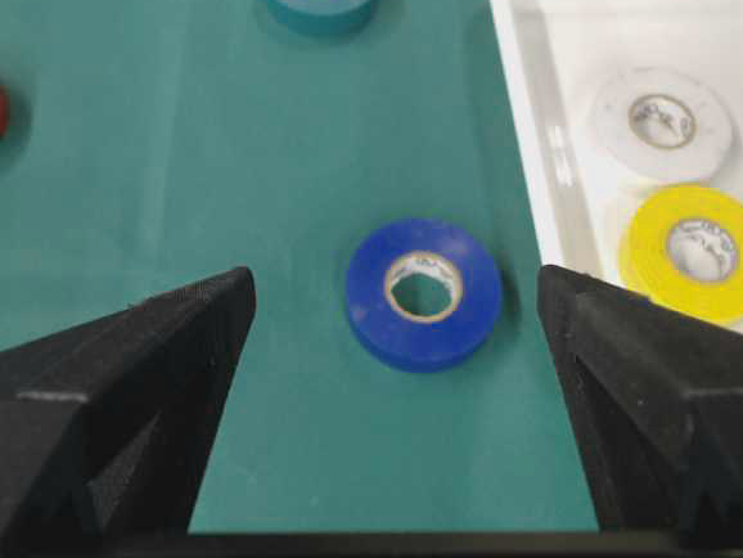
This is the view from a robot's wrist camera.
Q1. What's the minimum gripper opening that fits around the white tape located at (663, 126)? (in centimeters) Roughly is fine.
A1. 7 centimeters, roughly.

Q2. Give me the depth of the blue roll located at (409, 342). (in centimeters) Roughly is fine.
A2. It's 38 centimeters away.

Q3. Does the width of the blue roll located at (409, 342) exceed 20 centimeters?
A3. No

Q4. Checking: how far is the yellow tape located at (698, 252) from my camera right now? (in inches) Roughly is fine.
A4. Roughly 17 inches from the viewpoint.

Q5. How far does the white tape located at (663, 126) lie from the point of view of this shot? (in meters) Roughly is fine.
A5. Looks like 0.46 meters.

